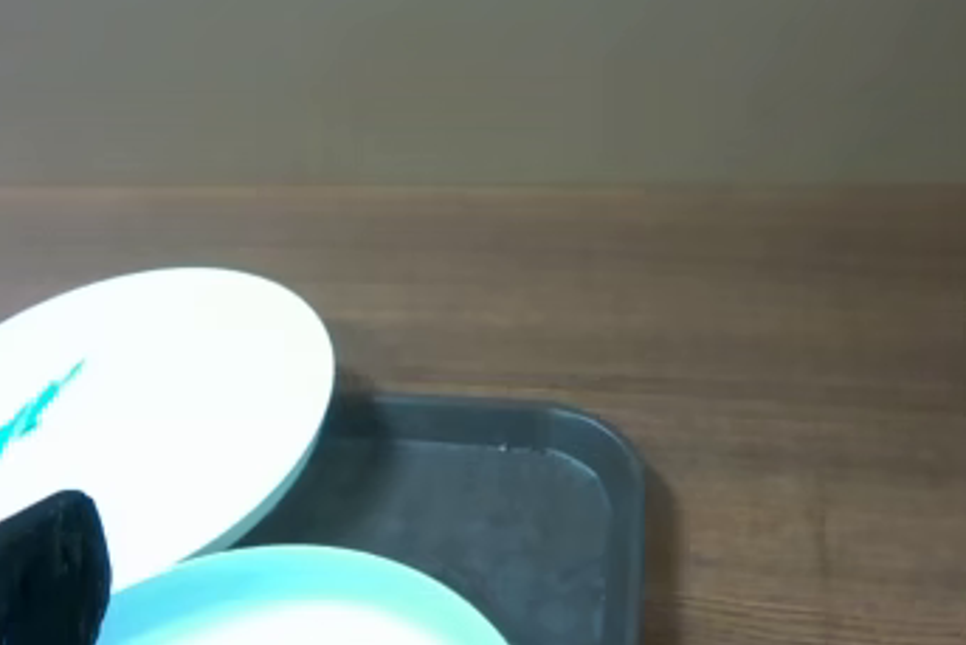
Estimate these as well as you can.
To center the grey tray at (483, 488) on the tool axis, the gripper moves 1 in to the left and 7 in down.
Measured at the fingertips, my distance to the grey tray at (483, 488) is 11 in.
